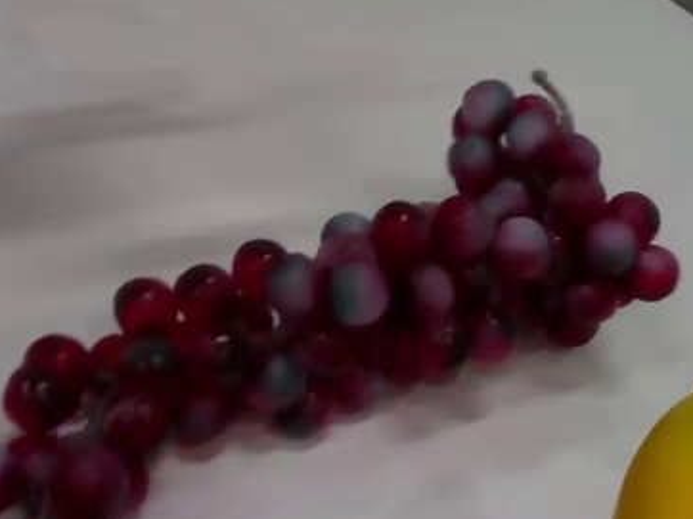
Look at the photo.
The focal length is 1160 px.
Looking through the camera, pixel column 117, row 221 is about 417 millimeters away.
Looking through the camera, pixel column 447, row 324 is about 355 millimeters away.
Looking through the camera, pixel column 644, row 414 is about 377 millimeters away.
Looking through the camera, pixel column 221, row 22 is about 542 millimeters away.
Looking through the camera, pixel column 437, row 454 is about 347 millimeters away.
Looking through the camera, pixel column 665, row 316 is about 420 millimeters away.
